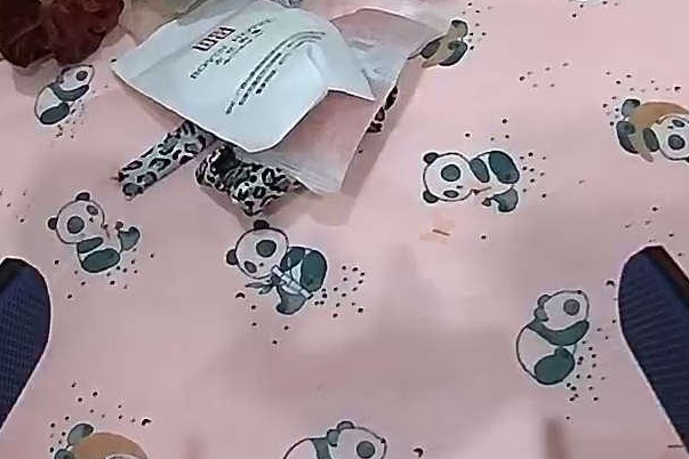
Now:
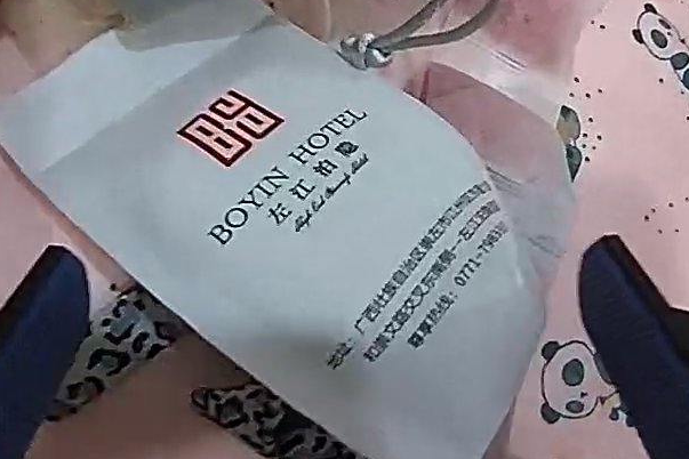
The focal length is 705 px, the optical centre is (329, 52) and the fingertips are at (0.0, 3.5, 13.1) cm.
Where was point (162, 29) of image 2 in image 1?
[198, 13]
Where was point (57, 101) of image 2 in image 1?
[143, 51]
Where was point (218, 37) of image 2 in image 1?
[226, 11]
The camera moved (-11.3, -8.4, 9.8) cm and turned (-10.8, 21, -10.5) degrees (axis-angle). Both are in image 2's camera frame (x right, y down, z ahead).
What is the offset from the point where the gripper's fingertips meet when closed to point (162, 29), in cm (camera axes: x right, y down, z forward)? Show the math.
Same point in image 1: (198, 13)
Lens distortion: small
Without the rotation = (198, 13) rotated by (10.8, -21, 10.5) degrees = (-88, -196)
Parallax in x = -88 - 162 = -250 px
Pixels from centre = -88 - 329 = -417 px
Depth = (focal length * move right - pixels from centre * move ahead) / parallax = (705 * (-11.3) - (-417) * 9.8) / (-250) = (-7966.5 - (-4086.6)) / (-250) = -3879.9 / (-250) = 15.5 cm
Right of the camera = (x - centre x) * depth / focal length = (162 - 329) * 15.5 / 705 = -3.7 cm
Down from the camera = (y - centre y) * depth / focal length = (29 - 52) * 15.5 / 705 = -0.5 cm
From the fingertips = (right, down, depth) - fingertips = (-3.7, -0.5, 15.5) - (0.0, 3.5, 13.1) = (-3.7, -4.0, 2.4) cm
Would closing now pinch that exact spot? no
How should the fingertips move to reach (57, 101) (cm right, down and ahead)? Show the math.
Same point in image 1: (143, 51)
Lens distortion: large, but it has little effect on this depth
Without the rotation = (143, 51) rotated by (10.8, -21, 10.5) degrees = (-170, -167)
Parallax in y = -167 - 101 = -268 px
Pixels from centre = -167 - 52 = -219 px
Depth = (focal length * move down - pixels from centre * move ahead) / parallax = (705 * (-8.4) - (-219) * 9.8) / (-268) = (-5922 - (-2146.2)) / (-268) = -3775.8 / (-268) = 14.1 cm
Right of the camera: about -5.7 cm
Down from the camera: about 1.0 cm
From the fingertips = (right, down, depth) - fingertips = (-5.7, 1.0, 14.1) - (0.0, 3.5, 13.1) = (-5.7, -2.5, 1.0) cm
Would closing now pinch that exact spot? no
